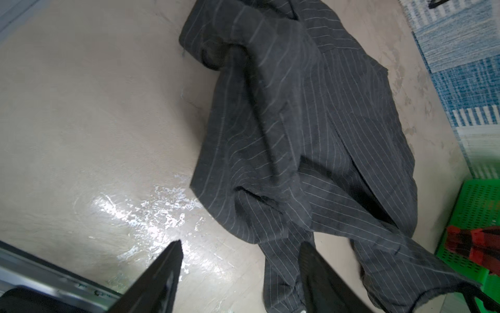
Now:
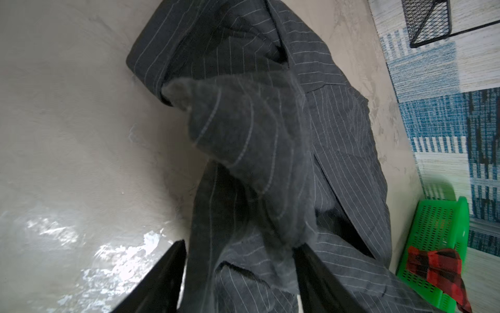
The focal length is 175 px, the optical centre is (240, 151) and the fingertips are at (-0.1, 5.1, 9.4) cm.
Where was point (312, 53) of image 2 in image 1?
[321, 19]
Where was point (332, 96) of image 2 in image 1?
[343, 59]
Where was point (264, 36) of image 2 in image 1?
[279, 11]
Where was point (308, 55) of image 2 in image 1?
[318, 21]
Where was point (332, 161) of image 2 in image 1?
[345, 122]
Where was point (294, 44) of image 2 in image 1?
[305, 12]
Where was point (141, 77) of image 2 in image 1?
[188, 48]
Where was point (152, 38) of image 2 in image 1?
[195, 20]
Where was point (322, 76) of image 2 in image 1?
[332, 40]
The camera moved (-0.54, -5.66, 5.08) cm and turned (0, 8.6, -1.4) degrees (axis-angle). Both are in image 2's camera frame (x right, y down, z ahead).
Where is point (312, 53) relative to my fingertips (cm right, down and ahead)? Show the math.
Same point in image 1: (321, 19)
Lens distortion: small, but non-square pixels can throw off triangulation
Depth by eye ≈ 23.7 cm
Right of the camera ≈ 9.9 cm
Down from the camera ≈ -12.5 cm
Offset = (right, down, depth) − fingertips = (9.9, -12.5, 23.7) − (-0.1, 5.1, 9.4) = (10.0, -17.6, 14.3) cm
Would the fingertips close on that exact spot? no
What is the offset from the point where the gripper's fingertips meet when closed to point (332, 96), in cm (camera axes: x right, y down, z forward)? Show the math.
Same point in image 1: (343, 59)
Lens distortion: small, but non-square pixels can throw off triangulation
Depth by eye ≈ 27.3 cm
Right of the camera ≈ 14.5 cm
Down from the camera ≈ -8.1 cm
Offset = (right, down, depth) − fingertips = (14.5, -8.1, 27.3) − (-0.1, 5.1, 9.4) = (14.6, -13.2, 17.9) cm
Would the fingertips close on that exact spot? no
